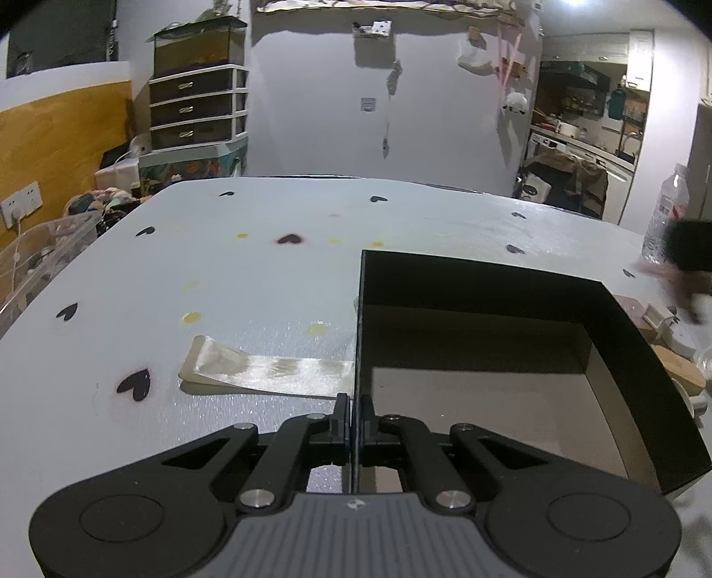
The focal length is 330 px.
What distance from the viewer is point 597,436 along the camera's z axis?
17.9cm

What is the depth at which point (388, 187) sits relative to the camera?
21.70 inches

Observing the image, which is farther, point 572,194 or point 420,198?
point 572,194

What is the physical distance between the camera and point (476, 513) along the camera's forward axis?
0.06 metres

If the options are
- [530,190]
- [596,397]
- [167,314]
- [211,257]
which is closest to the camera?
[596,397]

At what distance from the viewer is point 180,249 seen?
34.2 centimetres

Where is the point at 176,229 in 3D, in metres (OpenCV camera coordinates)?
(-0.238, -0.127, 0.384)

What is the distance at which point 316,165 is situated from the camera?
1.19 m

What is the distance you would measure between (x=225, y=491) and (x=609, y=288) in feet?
1.56

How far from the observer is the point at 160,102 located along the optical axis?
0.80 metres

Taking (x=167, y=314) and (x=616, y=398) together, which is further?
(x=167, y=314)

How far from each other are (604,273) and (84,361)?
0.62 meters

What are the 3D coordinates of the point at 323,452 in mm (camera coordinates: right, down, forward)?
(-9, 38, 93)

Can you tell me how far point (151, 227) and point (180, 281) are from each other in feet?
0.59

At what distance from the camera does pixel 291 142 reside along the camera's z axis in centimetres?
113.9

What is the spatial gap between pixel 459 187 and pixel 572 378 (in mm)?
1204

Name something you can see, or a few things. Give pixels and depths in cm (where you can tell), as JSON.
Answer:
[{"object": "water bottle", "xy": [668, 214]}, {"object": "wooden lid", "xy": [681, 369]}, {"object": "open black box", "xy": [490, 285], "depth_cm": 22.0}]

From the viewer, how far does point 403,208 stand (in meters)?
0.47
